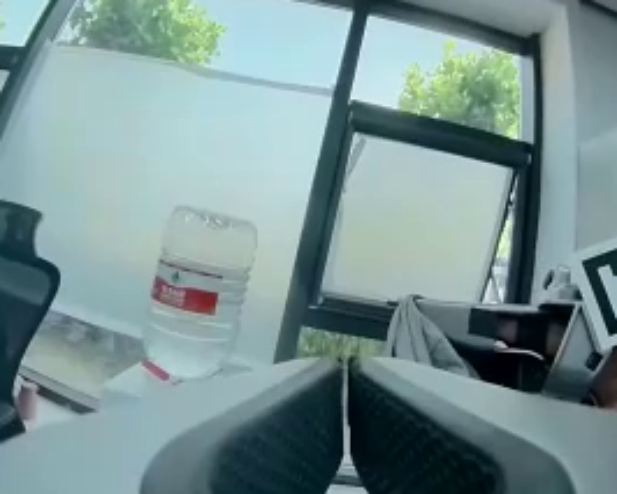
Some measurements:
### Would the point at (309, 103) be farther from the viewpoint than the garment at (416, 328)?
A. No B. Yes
B. Yes

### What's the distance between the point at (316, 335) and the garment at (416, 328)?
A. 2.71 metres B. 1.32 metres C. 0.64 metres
B. 1.32 metres

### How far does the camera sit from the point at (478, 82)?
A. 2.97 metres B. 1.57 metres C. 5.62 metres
B. 1.57 metres

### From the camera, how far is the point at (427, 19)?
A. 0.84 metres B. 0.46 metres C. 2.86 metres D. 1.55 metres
D. 1.55 metres

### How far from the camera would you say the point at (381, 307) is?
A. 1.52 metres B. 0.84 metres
A. 1.52 metres

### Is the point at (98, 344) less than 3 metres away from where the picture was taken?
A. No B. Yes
B. Yes

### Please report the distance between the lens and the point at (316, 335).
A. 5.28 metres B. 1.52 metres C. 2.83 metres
B. 1.52 metres

